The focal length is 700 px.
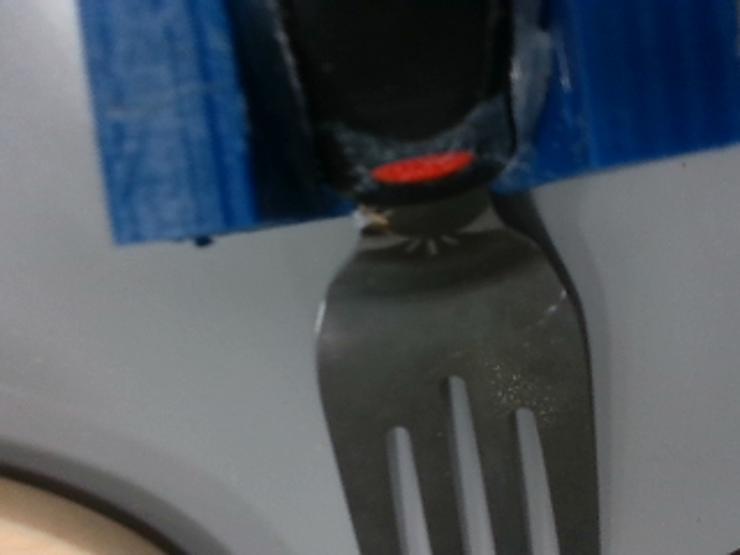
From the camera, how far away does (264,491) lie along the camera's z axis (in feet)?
0.411

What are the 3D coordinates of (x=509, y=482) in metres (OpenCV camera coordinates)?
(0.022, 0.036, 0.123)

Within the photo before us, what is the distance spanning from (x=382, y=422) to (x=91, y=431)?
0.049m

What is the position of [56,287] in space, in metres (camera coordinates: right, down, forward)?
(-0.051, 0.002, 0.111)

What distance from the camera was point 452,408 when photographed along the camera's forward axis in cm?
11.6

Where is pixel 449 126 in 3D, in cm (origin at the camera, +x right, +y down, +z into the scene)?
(0.6, -1.3, 6.4)

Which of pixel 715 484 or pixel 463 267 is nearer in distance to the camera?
pixel 463 267

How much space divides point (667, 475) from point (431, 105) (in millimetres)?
92

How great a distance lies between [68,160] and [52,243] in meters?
0.014

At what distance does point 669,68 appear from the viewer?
53 mm

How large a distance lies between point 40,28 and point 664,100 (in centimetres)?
8.4

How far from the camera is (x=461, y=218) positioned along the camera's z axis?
0.324ft

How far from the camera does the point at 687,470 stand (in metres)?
0.124

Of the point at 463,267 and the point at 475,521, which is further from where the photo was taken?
the point at 475,521

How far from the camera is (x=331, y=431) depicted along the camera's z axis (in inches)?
4.63

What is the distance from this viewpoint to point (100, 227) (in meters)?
0.107

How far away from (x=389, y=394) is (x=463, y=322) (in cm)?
1.8

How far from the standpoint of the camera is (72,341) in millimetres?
114

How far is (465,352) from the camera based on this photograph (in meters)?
0.110
